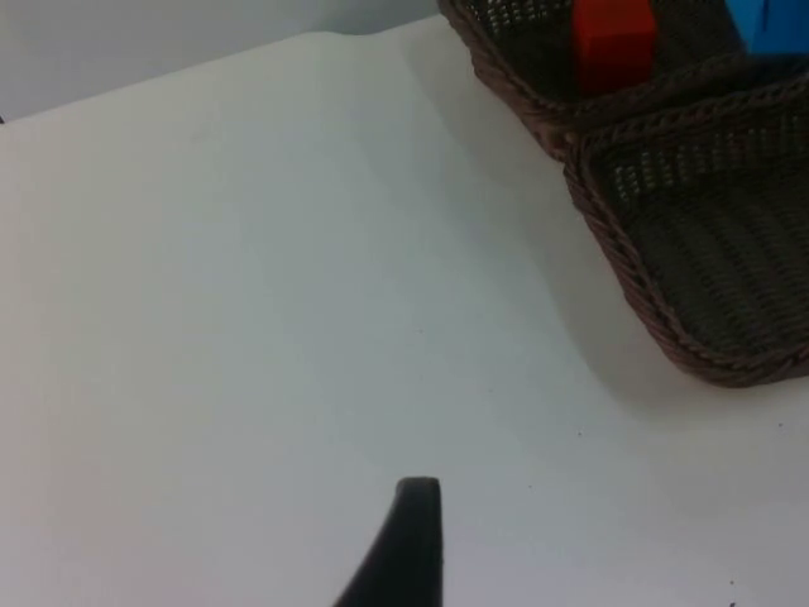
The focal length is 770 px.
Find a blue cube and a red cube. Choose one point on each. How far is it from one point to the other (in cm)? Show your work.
Blue cube: at (774, 25), depth: about 28.5 cm
Red cube: at (613, 30), depth: about 53.7 cm
Difference in the image plane: about 9.1 cm
Depth difference = 53.7 - 28.5 = 25.2 cm
Straight-line distance = sqrt(difference in the image plane^2 + depth difference^2) = sqrt(9.1^2 + 25.2^2) = 26.8 cm
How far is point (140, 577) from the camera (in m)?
0.419
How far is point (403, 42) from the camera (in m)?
0.664
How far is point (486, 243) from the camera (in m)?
0.531
